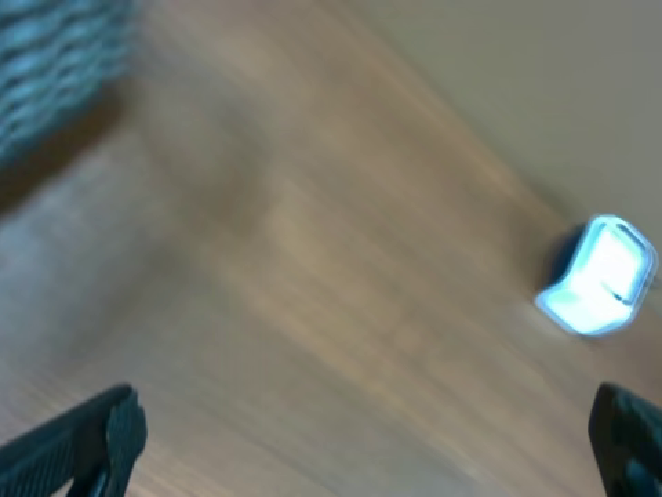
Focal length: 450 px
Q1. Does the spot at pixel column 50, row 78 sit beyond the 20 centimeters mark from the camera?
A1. yes

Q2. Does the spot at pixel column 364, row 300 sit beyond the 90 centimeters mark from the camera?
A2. no

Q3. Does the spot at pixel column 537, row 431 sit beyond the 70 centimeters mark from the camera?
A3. no

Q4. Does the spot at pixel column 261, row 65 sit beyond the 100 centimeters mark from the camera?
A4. no

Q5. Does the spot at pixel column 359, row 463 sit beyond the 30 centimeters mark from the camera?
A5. yes

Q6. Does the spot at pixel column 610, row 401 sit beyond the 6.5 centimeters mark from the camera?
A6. yes

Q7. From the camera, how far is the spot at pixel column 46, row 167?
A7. about 33.9 centimeters

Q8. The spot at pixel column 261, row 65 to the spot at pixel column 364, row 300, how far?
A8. about 25.7 centimeters

